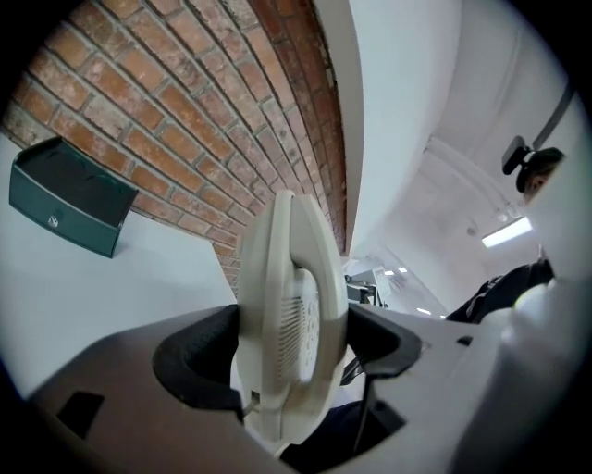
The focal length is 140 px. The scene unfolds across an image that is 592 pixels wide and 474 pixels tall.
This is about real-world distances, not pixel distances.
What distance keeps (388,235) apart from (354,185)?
253.1cm

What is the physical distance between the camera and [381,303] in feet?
0.714

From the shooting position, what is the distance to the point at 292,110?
0.341m

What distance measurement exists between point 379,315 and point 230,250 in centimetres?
64.1

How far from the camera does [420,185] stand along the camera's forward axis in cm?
149.2

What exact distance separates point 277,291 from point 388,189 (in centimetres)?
136.3

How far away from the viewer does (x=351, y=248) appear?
2.032 meters

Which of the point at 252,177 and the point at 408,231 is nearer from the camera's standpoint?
the point at 252,177

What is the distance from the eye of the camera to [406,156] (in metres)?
0.803

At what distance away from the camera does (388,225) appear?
2523 millimetres

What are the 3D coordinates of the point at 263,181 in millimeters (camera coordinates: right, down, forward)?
(-115, -204, 476)

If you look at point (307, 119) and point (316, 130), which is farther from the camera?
point (316, 130)

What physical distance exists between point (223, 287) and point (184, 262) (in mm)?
133

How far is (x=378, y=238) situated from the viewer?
2.886 meters

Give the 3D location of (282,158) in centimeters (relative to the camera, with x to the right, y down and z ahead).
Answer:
(-4.5, -28.3, 45.5)

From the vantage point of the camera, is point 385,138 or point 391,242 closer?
point 385,138

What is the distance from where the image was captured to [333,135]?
0.505 metres
